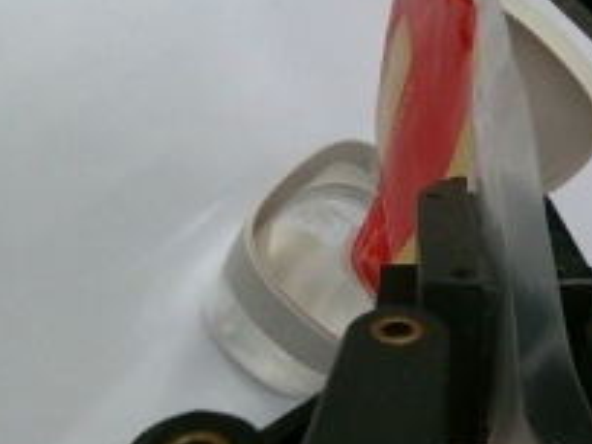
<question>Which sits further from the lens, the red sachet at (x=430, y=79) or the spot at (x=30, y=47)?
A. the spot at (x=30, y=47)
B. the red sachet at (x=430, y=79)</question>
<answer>A</answer>
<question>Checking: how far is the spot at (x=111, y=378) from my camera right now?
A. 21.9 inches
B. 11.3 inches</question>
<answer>B</answer>
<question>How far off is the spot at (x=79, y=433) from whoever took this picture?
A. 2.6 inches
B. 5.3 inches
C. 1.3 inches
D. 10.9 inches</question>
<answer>D</answer>
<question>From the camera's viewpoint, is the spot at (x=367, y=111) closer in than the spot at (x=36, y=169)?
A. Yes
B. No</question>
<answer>B</answer>
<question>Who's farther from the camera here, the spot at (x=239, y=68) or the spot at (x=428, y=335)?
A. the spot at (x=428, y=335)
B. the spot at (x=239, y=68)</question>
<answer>B</answer>
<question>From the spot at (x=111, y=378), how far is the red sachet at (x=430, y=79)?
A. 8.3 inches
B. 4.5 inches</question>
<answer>A</answer>
